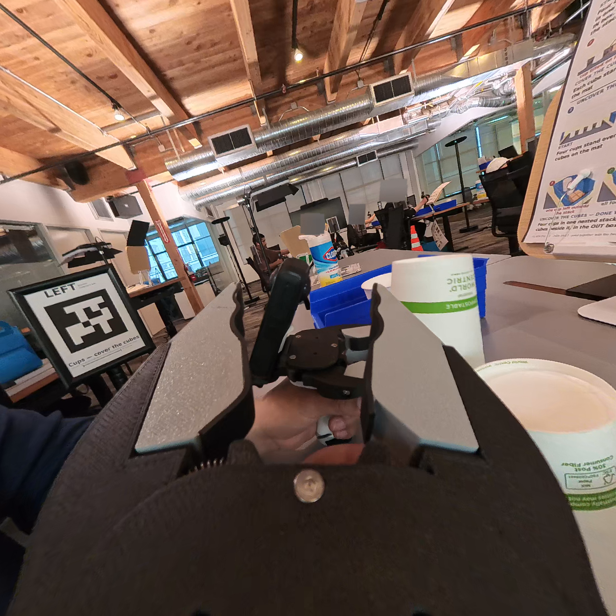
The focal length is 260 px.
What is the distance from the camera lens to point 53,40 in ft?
8.030

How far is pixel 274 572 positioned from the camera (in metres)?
0.040

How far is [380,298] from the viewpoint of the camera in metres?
0.117

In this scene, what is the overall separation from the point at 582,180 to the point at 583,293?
0.686ft

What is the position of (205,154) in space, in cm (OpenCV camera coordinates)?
(-165.4, -247.5, 415.8)

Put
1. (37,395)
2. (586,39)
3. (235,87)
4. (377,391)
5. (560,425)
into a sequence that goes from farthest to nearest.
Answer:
(235,87), (37,395), (586,39), (560,425), (377,391)

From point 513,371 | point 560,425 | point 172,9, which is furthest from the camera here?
point 172,9

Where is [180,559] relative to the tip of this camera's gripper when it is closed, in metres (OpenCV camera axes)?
(-0.020, 0.054, -0.112)

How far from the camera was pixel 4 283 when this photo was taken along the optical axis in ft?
10.879

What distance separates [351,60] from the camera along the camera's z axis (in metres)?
4.209

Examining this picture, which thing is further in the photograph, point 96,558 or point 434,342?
point 434,342

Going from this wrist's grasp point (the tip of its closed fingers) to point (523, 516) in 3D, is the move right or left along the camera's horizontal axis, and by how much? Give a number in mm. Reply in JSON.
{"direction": "right", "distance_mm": 41}

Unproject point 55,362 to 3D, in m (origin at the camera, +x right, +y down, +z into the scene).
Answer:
(-0.736, 0.159, 0.755)

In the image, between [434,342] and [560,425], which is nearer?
[434,342]

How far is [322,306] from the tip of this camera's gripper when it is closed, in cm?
45.5

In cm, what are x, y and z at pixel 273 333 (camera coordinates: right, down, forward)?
(-2.9, 2.2, 22.2)

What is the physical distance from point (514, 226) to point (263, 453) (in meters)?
3.225

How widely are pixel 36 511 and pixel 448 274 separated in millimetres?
468

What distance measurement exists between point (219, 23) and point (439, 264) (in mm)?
4195

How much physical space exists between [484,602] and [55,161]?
6.160 metres

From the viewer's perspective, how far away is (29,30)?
87.09 inches

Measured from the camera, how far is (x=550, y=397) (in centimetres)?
13.3

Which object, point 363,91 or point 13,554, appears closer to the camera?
point 13,554

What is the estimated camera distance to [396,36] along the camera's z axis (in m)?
4.040

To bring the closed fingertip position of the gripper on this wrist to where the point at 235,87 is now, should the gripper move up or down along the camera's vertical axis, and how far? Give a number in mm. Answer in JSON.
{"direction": "up", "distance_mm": 3312}

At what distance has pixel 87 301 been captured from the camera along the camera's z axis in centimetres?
79.4

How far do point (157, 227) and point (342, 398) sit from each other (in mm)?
5509
